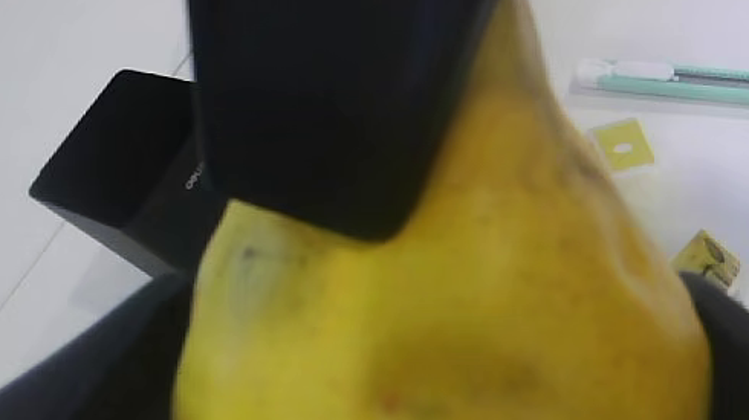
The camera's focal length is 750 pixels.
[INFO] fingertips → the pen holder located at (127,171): 9.6in.
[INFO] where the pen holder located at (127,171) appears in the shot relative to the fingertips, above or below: Above.
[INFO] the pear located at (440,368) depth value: 2.9in.
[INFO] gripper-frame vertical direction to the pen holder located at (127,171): Down.
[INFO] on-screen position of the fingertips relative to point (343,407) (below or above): Above.
